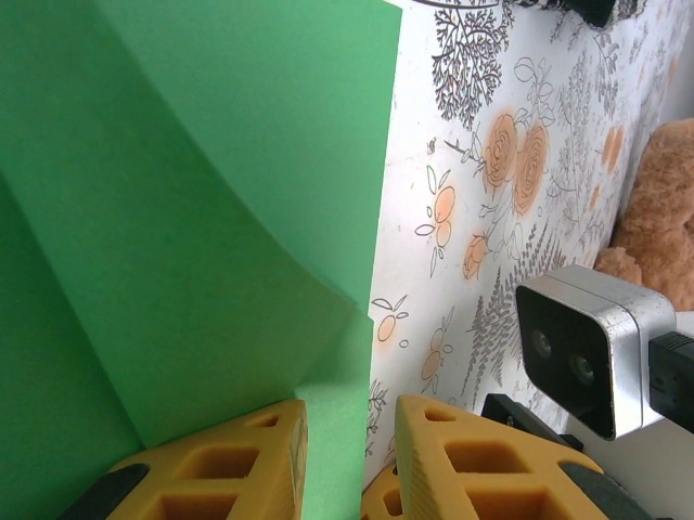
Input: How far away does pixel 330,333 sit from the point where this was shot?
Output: I'd estimate 0.092 metres.
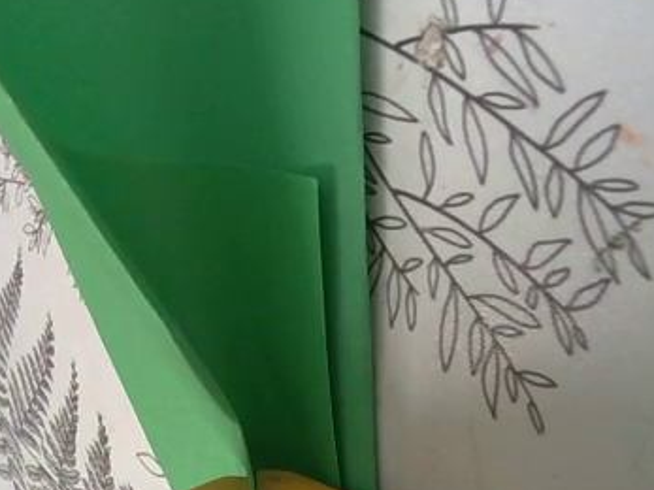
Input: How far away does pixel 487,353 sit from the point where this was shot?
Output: I'd estimate 0.072 metres.
